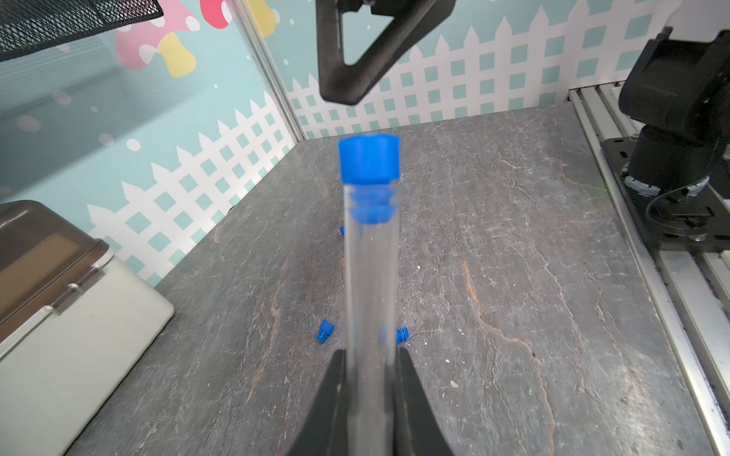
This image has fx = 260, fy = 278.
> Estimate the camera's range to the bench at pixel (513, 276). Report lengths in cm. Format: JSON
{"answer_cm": 28.6}
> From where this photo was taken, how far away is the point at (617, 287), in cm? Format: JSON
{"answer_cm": 24.6}
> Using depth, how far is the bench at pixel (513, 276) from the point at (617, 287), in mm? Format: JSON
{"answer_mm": 88}
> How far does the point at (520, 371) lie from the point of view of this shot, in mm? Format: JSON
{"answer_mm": 221}
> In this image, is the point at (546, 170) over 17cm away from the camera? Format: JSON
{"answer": true}
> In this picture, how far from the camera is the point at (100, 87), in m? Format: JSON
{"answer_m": 0.444}
